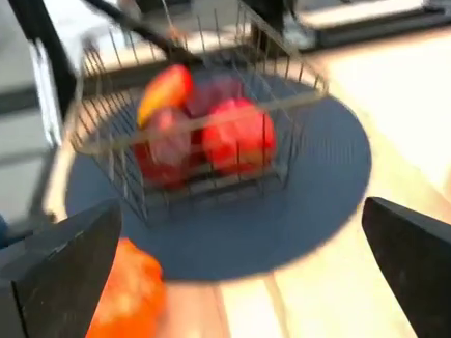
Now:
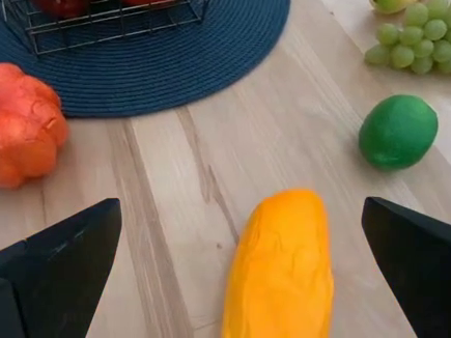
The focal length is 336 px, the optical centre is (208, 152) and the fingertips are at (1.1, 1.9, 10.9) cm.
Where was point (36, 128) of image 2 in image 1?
[140, 302]
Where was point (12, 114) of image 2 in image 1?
[124, 291]
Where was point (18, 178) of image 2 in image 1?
out of view
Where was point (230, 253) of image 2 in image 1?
out of view
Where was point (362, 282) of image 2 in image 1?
out of view
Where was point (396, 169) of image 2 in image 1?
out of view
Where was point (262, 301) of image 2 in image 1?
out of view
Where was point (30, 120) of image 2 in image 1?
[136, 296]
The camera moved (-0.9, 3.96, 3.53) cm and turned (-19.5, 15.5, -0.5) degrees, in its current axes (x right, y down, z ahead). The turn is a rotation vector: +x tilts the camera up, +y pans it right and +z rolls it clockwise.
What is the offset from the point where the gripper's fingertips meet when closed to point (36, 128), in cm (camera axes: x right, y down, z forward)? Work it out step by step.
Same point in image 1: (140, 302)
Lens distortion: small
Corrected for the turn = (140, 302) rotated by (19.5, -15.5, 0.5) degrees = (47, 185)
Disparity in y = 185 - 128 = 57 px
Pixels from centre = 185 - 152 = 33 px
Depth = (focal length × move down - pixels from centre × move ahead) / disparity = (336 × 3.96 - 33 × 3.53) / 57 = (1330.56 - 116.49) / 57 = 1214.07 / 57 = 21.3 cm
Right of the camera = (x - centre x) × depth / focal length = (36 - 208) × 21.3 / 336 = -10.9 cm
Down from the camera = (y - centre y) × depth / focal length = (128 - 152) × 21.3 / 336 = -1.5 cm
From the fingertips = (right, down, depth) - fingertips = (-10.9, -1.5, 21.3) - (1.1, 1.9, 10.9) = (-12.0, -3.4, 10.4) cm
Between the fingers? no
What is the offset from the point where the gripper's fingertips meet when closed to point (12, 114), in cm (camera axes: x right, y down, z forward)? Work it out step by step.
Same point in image 1: (124, 291)
Lens distortion: small
Corrected for the turn = (124, 291) rotated by (19.5, -15.5, 0.5) degrees = (28, 176)
Disparity in y = 176 - 114 = 62 px
Pixels from centre = 176 - 152 = 24 px
Depth = (focal length × move down - pixels from centre × move ahead) / disparity = (336 × 3.96 - 24 × 3.53) / 62 = (1330.56 - 84.72) / 62 = 1245.84 / 62 = 20.1 cm
Right of the camera = (x - centre x) × depth / focal length = (12 - 208) × 20.1 / 336 = -11.7 cm
Down from the camera = (y - centre y) × depth / focal length = (114 - 152) × 20.1 / 336 = -2.3 cm
From the fingertips = (right, down, depth) - fingertips = (-11.7, -2.3, 20.1) - (1.1, 1.9, 10.9) = (-12.8, -4.2, 9.2) cm
Between the fingers? no
